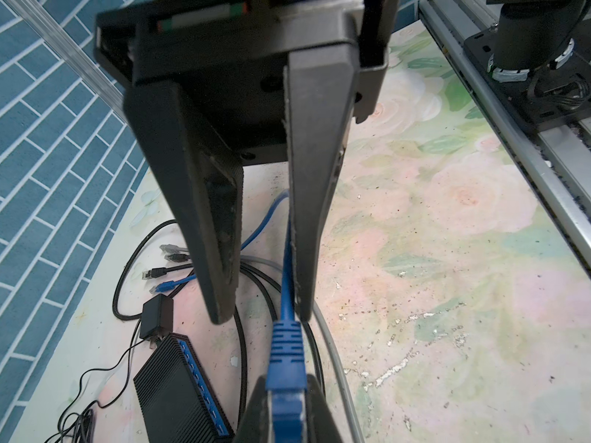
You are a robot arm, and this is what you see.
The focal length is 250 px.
the plug seen at x=286, y=356 distance from viewpoint (centimeters): 8
the spot at x=252, y=66 distance from viewpoint (centimeters): 8
the spot at x=70, y=288 distance from viewpoint (centimeters): 48
the spot at x=535, y=295 distance from viewpoint (centimeters): 19
